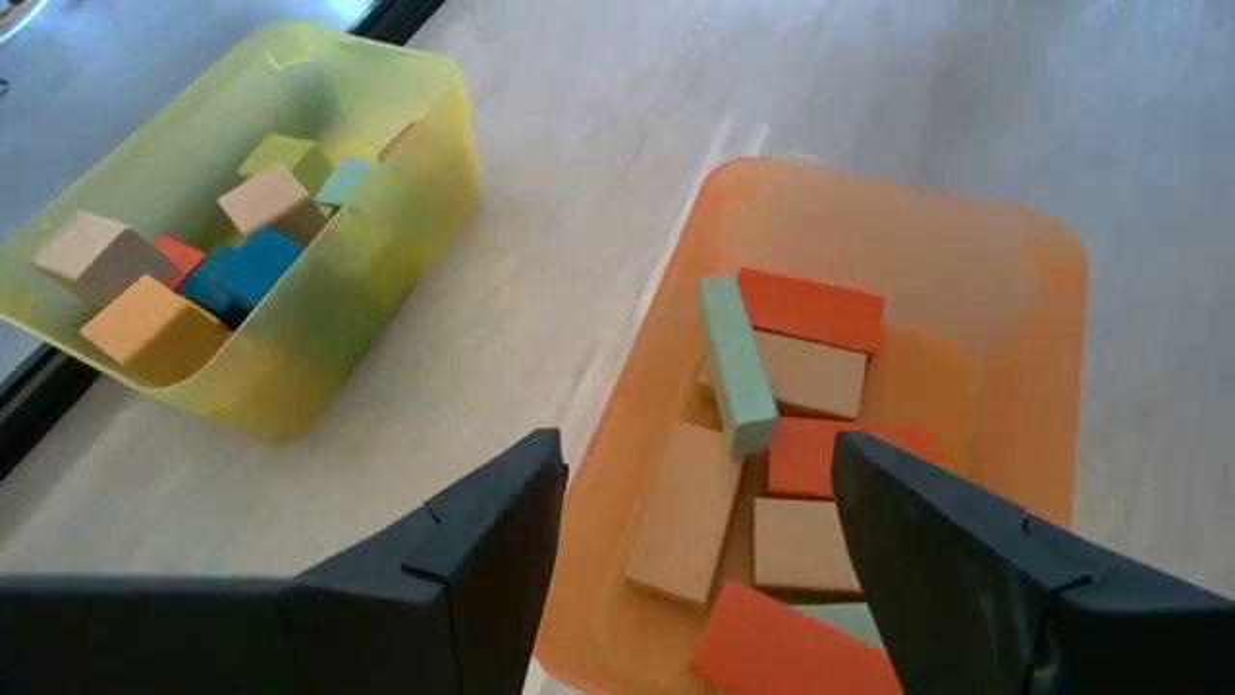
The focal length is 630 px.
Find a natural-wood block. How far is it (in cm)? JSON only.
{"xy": [687, 499], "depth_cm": 21.9}
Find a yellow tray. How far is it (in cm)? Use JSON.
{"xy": [311, 83], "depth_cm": 32.7}
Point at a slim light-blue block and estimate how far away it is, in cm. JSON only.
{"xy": [736, 365], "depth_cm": 21.3}
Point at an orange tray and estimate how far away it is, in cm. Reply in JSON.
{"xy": [971, 263], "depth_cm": 22.8}
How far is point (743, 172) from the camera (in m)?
0.233
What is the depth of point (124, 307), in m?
0.233
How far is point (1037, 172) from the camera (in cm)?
30.2
